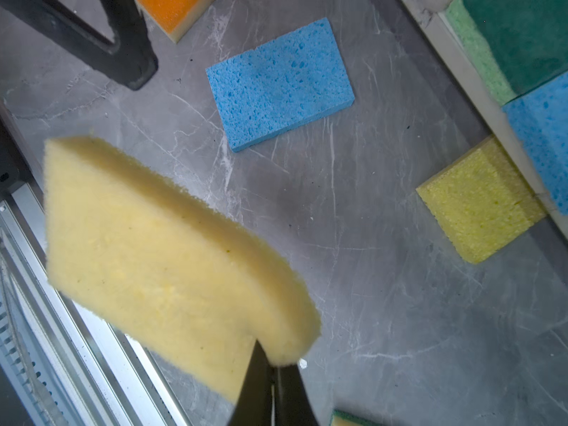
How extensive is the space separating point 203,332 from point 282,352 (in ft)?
0.114

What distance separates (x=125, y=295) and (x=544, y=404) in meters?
0.351

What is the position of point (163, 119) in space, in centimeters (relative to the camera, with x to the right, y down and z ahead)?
(-12.0, -8.7, 22.9)

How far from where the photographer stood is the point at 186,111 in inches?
9.02

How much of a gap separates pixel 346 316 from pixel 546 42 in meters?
0.224

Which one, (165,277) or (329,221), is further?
(329,221)

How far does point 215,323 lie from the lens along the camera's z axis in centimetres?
8.9

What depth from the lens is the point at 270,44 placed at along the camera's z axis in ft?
0.701

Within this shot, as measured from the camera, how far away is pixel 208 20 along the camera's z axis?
0.746 feet

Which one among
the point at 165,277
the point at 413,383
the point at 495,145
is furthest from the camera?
the point at 413,383

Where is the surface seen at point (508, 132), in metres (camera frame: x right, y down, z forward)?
(0.152, -0.052, 0.168)

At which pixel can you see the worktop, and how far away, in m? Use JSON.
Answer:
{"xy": [365, 258], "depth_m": 0.229}

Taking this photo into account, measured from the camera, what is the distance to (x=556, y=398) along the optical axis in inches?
9.07

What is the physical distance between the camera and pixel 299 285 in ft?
0.277

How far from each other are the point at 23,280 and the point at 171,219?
0.281 metres

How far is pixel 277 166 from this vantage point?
0.228 m

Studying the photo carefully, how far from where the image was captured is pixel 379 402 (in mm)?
231

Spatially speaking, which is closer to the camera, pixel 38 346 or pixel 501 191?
pixel 501 191
